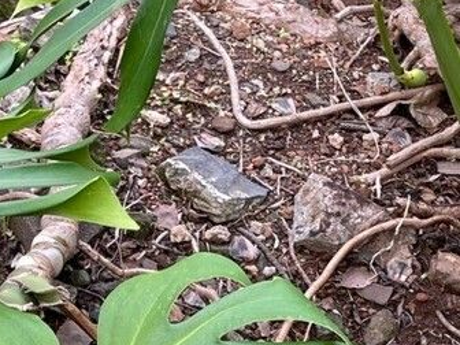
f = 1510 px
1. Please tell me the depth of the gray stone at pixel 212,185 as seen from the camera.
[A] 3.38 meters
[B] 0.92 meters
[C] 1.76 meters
[C]
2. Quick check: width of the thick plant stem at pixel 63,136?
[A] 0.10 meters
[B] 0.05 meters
[B]
